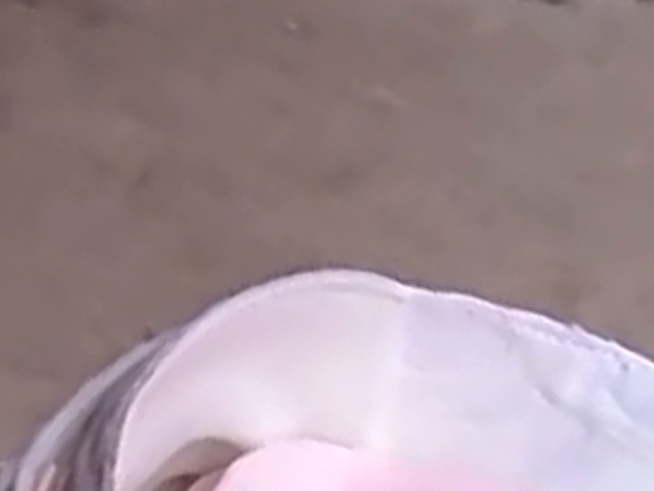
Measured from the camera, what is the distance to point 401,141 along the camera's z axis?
121.5 cm

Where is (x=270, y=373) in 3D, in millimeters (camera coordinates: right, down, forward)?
(-17, 39, 456)

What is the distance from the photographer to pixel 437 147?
1207 millimetres

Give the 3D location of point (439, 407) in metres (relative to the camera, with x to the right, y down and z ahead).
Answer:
(0.036, 0.051, 0.468)

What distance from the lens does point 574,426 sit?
1.499 ft

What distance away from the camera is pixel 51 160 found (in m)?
1.184

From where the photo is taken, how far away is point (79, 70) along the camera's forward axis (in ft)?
4.221

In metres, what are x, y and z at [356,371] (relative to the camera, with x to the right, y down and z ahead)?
(0.009, 0.040, 0.466)

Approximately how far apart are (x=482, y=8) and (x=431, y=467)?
0.994m

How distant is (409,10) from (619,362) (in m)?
0.964

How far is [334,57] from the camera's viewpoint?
4.324 feet

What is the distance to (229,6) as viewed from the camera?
1.368 m

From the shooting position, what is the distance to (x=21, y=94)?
125.0 centimetres

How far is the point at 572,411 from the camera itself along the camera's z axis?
459 mm
